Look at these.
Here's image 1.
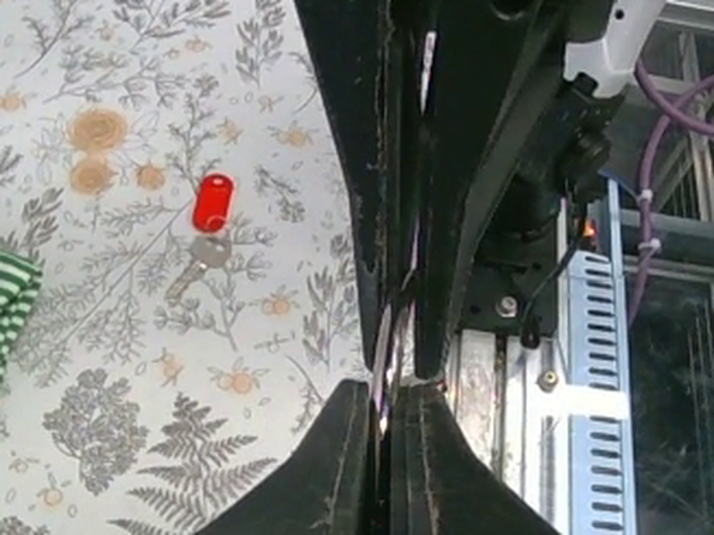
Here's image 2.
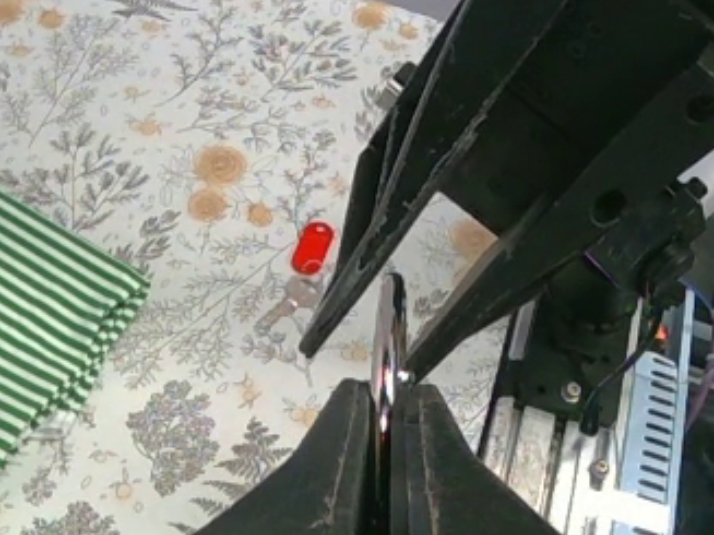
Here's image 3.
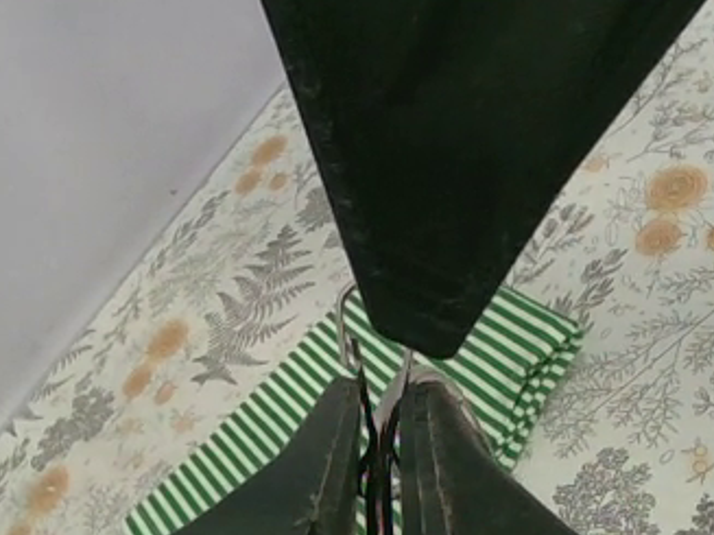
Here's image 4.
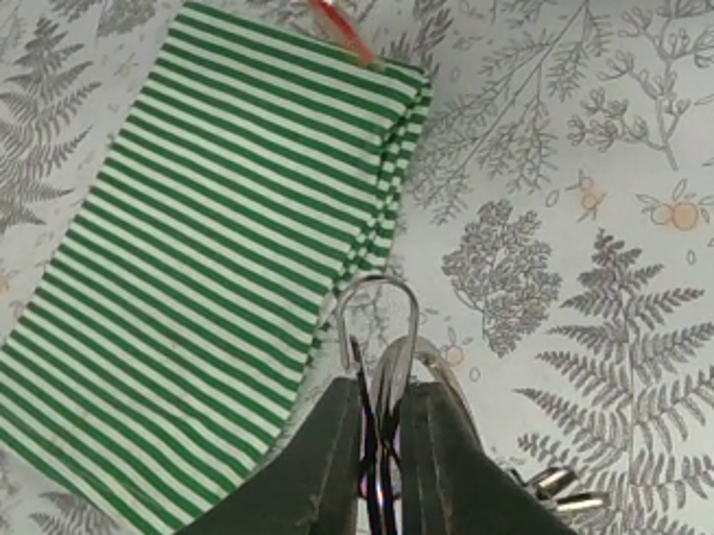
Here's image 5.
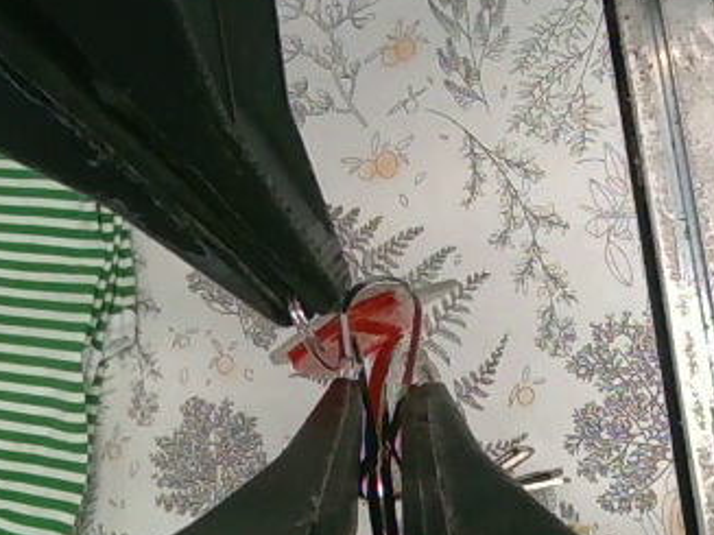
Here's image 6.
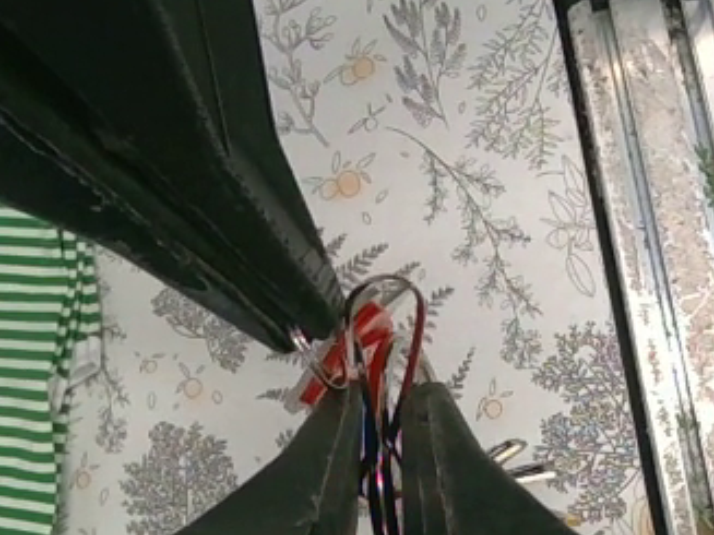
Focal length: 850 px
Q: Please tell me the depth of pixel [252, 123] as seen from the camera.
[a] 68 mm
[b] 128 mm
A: [b] 128 mm
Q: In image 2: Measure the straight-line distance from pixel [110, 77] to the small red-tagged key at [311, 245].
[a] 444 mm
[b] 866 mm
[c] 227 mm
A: [c] 227 mm
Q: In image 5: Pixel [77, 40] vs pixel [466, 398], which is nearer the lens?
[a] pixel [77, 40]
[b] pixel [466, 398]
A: [a] pixel [77, 40]
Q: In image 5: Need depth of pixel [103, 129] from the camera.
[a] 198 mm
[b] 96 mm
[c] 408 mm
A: [b] 96 mm
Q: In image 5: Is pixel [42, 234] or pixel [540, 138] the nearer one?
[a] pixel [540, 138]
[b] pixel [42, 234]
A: [a] pixel [540, 138]
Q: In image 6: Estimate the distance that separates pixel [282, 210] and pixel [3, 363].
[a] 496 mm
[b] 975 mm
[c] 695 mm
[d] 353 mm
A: [d] 353 mm
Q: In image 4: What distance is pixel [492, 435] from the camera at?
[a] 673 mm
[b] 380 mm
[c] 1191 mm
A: [b] 380 mm
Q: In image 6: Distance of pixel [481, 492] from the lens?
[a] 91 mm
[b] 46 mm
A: [a] 91 mm
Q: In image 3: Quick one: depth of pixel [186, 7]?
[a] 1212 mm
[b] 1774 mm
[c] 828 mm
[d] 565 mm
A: [c] 828 mm
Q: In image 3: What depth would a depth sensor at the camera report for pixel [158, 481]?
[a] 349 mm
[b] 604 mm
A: [b] 604 mm
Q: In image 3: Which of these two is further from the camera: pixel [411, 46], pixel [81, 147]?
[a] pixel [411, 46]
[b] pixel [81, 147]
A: [b] pixel [81, 147]
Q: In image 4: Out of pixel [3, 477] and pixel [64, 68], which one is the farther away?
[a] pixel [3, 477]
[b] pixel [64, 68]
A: [b] pixel [64, 68]
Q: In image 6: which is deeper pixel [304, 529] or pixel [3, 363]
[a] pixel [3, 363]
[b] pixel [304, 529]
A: [a] pixel [3, 363]
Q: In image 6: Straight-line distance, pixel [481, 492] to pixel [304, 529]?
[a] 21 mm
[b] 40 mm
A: [a] 21 mm
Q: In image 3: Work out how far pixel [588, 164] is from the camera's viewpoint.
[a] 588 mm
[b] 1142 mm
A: [a] 588 mm
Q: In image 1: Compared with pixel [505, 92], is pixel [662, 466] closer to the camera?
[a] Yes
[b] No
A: [b] No
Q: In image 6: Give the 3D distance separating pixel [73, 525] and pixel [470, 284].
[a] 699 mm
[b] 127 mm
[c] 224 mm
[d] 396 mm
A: [c] 224 mm
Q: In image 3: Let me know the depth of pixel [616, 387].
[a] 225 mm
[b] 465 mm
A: [b] 465 mm
